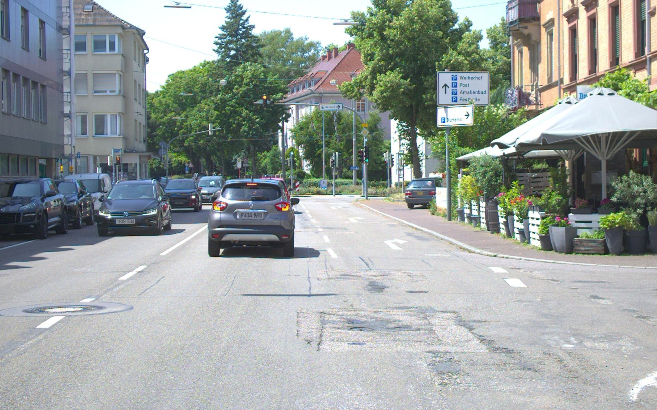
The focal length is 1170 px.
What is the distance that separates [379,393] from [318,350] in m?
2.44

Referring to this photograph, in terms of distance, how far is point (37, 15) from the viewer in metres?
47.5

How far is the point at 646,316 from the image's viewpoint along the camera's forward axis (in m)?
13.9

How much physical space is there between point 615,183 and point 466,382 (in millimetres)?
19123

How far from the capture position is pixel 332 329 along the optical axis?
1248 cm

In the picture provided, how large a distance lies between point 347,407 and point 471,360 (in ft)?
8.10

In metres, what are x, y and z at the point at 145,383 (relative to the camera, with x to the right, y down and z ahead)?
(-1.35, 1.36, 8.77)

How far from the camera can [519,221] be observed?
101ft

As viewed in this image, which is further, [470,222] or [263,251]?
[470,222]

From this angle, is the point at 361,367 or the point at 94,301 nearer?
the point at 361,367

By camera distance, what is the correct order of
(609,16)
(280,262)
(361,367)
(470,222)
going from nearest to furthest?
1. (361,367)
2. (280,262)
3. (609,16)
4. (470,222)

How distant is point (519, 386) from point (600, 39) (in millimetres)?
29757

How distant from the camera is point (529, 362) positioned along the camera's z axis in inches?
397

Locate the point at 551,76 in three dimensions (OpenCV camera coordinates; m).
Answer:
(8.56, -4.72, 44.58)

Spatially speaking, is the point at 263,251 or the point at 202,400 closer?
the point at 202,400

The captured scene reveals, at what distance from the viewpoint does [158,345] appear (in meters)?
10.8

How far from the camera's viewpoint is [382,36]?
6799cm

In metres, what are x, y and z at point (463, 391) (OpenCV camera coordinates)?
(1.01, 1.40, 8.64)

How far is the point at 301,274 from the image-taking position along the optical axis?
19178 mm

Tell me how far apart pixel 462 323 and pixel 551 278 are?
6351mm

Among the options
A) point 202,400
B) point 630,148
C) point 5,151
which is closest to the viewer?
point 202,400

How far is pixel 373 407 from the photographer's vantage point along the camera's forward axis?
8.04m

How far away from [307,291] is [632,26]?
20.0 metres
